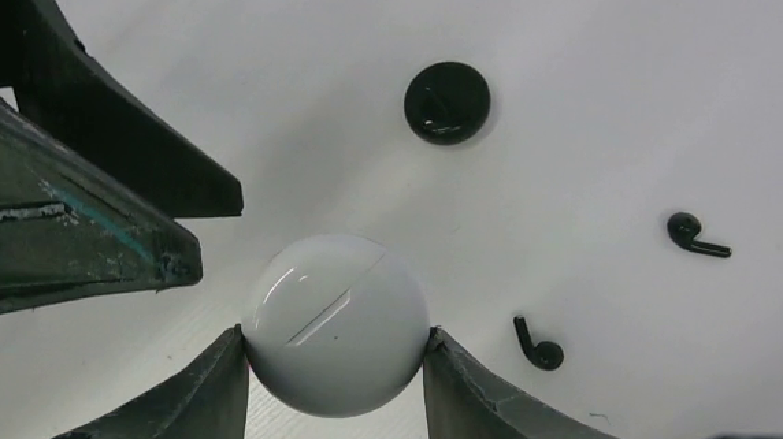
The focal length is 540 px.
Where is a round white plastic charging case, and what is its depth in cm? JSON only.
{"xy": [336, 311], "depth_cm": 13.0}
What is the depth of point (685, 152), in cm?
28.2
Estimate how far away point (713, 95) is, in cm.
28.4
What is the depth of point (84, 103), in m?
0.19
